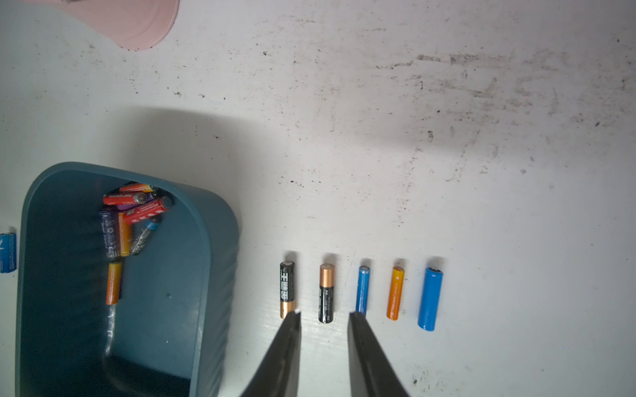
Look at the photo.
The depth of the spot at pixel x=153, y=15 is 7.8 inches.
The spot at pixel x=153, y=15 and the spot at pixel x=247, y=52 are 3.3 inches apart.
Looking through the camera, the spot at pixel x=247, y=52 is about 8.3 inches away.
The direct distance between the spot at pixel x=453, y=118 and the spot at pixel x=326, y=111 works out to 4.4 inches.
